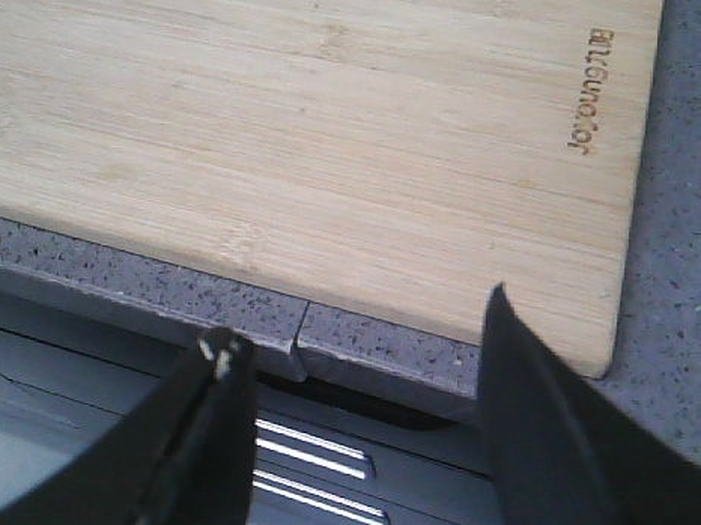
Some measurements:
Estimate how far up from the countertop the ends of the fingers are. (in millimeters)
I'd estimate 155 millimetres.

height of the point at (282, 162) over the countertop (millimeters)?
It's 15 millimetres up.

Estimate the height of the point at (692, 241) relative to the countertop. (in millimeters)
It's 0 millimetres up.

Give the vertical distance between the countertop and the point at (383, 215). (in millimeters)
It's 15 millimetres up.

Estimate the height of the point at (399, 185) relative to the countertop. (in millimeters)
It's 15 millimetres up.

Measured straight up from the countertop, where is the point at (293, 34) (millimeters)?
It's 16 millimetres up.

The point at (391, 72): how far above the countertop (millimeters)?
It's 16 millimetres up.

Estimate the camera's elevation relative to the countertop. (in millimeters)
It's 269 millimetres up.

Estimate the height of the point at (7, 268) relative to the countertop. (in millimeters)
Its height is 0 millimetres.

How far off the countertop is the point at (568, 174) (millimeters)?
It's 16 millimetres up.

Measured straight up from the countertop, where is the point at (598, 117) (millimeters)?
It's 16 millimetres up.

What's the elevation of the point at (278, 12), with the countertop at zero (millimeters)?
It's 16 millimetres up.

